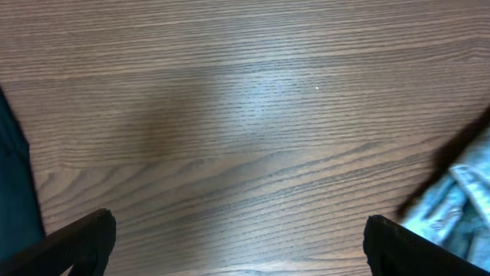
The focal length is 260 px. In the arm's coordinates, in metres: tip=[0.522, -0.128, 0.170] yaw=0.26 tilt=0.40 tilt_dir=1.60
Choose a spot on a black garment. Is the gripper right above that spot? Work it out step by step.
Black garment: pixel (9, 190)
Where the gripper would land: (224, 152)
Offset right in the picture ≈ -0.205 m
Offset up in the picture ≈ -0.035 m
Picture right, in the arm's axes = (cos(yaw), sin(yaw)) = (cos(0.26), sin(0.26)) = (0.966, 0.257)
Picture up, in the arm's axes = (-sin(yaw), cos(yaw)) = (-0.257, 0.966)
Move = offset right × picture right + offset up × picture up = -0.205 × (0.966, 0.257) + (-0.035) × (-0.257, 0.966) = (-0.189, -0.086) m
Target = tip + move = (0.522, -0.128) + (-0.189, -0.086) = (0.333, -0.214) m
Length of the move = √((-0.189)² + (-0.086)²) = 0.208 m
Lined up (within 0.02 m)? 0.208 ≥ 0.02, so no
